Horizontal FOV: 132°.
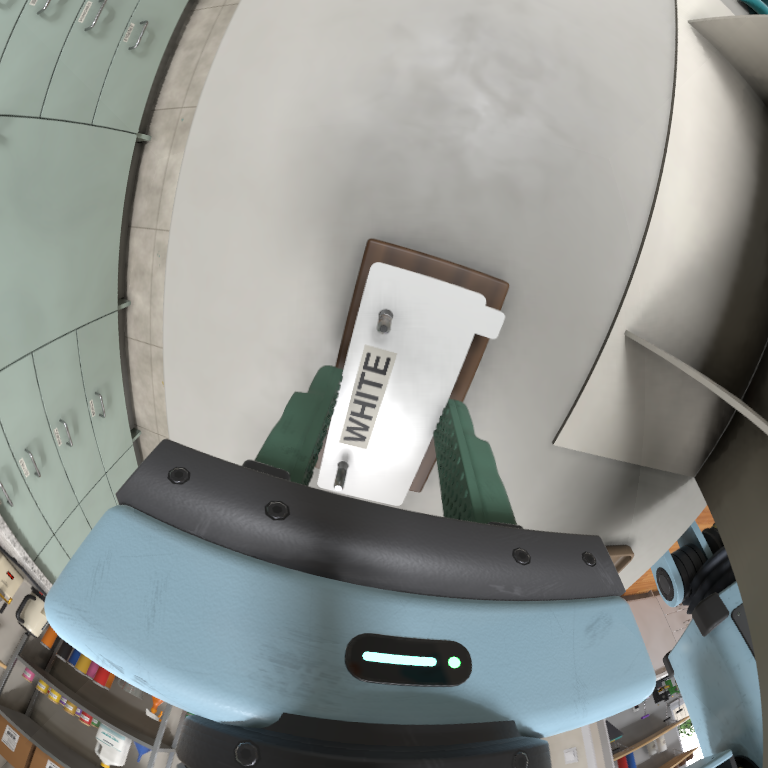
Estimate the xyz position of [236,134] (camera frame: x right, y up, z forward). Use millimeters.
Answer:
(-75, 127, 124)

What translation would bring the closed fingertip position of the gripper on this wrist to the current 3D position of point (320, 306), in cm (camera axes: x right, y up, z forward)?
(-3.5, 4.8, 1.3)

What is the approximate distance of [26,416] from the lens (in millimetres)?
573

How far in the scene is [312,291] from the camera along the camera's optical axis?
0.531ft

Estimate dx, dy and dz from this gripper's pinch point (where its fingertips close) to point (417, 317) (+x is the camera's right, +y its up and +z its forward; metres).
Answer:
(0.011, 0.035, -0.021)

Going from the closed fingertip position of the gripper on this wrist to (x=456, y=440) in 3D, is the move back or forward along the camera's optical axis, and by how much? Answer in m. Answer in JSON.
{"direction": "back", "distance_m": 0.031}

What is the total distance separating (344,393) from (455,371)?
50 millimetres

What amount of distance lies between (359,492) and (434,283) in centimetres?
11.4

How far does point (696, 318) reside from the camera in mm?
148

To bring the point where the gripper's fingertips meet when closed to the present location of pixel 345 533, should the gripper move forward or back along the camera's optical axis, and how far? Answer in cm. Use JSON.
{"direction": "back", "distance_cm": 9.7}

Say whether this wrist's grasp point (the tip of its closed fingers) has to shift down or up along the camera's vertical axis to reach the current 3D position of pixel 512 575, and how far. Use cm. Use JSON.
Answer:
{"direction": "down", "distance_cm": 2.9}

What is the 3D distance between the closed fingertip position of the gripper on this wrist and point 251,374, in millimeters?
87

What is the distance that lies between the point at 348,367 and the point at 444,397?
0.145 ft

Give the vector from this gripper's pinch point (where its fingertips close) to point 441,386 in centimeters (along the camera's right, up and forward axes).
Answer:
(2.2, 0.7, -0.9)

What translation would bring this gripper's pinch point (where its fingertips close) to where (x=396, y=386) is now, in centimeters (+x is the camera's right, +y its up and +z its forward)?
(0.3, 0.7, -0.8)

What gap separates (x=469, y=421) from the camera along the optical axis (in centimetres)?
13.5

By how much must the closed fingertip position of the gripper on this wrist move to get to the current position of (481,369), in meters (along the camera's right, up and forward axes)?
(0.050, 0.016, 0.024)

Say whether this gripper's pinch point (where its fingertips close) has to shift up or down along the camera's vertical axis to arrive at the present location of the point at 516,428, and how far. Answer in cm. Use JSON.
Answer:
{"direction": "down", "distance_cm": 1.9}

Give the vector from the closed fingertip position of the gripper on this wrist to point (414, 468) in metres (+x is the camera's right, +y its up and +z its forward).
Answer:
(0.013, -0.035, 0.012)

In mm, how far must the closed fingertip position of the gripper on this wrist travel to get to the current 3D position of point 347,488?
57
